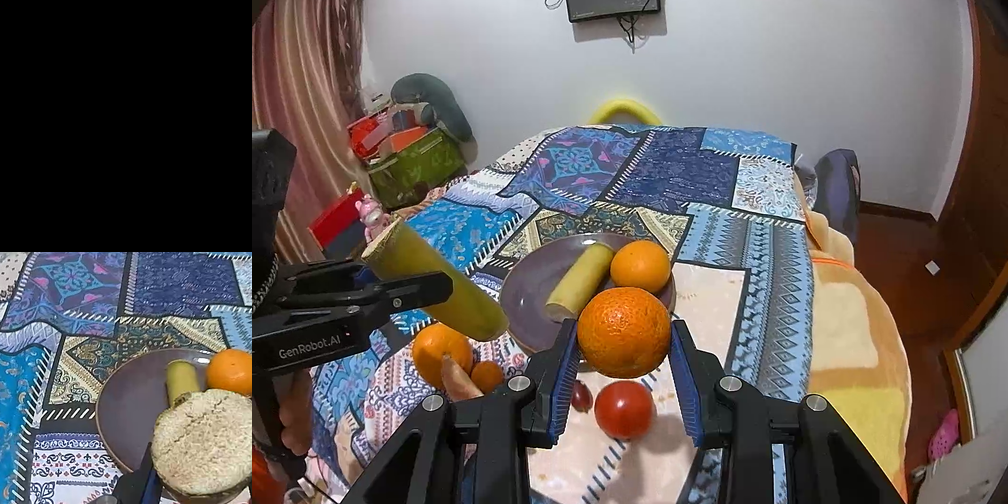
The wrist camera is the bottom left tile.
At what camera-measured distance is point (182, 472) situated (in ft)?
0.312

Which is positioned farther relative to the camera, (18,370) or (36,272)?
(36,272)

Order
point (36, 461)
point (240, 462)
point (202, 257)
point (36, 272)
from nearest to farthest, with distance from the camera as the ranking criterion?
point (240, 462), point (36, 461), point (36, 272), point (202, 257)

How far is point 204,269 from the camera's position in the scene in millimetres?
498

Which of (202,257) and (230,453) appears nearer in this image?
(230,453)

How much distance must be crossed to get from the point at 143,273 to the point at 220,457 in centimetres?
47.3

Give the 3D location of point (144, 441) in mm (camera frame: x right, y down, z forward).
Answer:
(17, 62, 267)

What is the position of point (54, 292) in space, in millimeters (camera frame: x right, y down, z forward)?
(-122, -134, 430)

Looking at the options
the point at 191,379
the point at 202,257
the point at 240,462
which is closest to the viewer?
the point at 240,462

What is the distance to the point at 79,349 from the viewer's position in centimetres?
37.6

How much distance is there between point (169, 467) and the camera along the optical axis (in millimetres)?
98

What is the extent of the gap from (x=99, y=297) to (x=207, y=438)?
1.321 ft

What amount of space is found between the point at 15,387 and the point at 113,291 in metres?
0.249

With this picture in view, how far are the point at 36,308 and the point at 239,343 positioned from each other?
1.015 feet

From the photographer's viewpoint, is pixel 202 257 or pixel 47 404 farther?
pixel 202 257

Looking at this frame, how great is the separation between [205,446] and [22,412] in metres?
0.245

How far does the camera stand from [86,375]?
341mm

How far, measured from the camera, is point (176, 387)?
0.281m

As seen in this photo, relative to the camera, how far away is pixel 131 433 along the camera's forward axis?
0.891 feet

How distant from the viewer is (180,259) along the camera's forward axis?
0.518 metres

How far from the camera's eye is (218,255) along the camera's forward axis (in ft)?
1.698

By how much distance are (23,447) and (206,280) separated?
41.4cm

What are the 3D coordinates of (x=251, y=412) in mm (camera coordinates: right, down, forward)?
(47, 13, 97)
